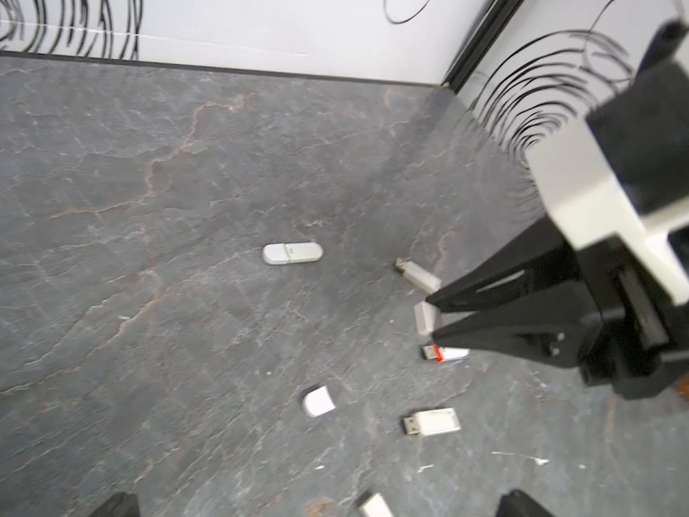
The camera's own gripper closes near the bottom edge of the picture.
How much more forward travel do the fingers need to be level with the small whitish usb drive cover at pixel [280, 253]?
25.4 centimetres
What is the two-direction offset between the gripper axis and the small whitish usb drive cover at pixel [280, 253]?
left 3.2 centimetres; down 3.3 centimetres
